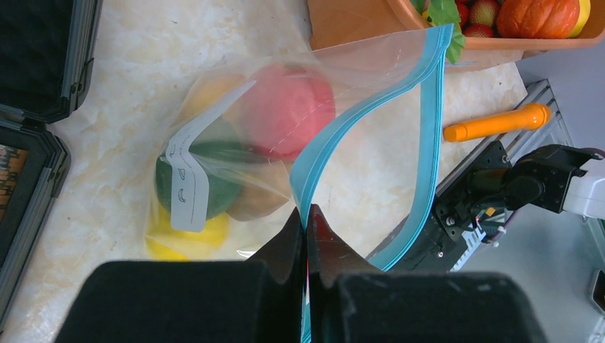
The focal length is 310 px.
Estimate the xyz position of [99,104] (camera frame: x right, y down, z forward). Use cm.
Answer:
(-19.8, -6.4, 29.0)

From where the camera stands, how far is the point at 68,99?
0.731 ft

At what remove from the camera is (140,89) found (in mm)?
306

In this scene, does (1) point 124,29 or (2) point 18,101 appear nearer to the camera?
(2) point 18,101

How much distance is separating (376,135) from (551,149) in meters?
0.23

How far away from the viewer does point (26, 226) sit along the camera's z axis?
22.5 centimetres

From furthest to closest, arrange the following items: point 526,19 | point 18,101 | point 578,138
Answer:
1. point 578,138
2. point 526,19
3. point 18,101

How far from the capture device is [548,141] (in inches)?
24.10

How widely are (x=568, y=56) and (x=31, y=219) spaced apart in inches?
32.34

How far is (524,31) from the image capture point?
1.130ft

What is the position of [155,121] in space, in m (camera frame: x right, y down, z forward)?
(-0.154, -0.051, 0.311)

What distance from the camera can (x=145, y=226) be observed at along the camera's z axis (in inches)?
11.88

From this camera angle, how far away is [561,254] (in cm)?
62.7

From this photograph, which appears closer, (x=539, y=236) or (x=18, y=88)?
(x=18, y=88)

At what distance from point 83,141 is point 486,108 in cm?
59.2

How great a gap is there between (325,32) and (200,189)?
0.24 meters

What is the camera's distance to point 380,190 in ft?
1.42

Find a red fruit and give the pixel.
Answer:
(289,107)
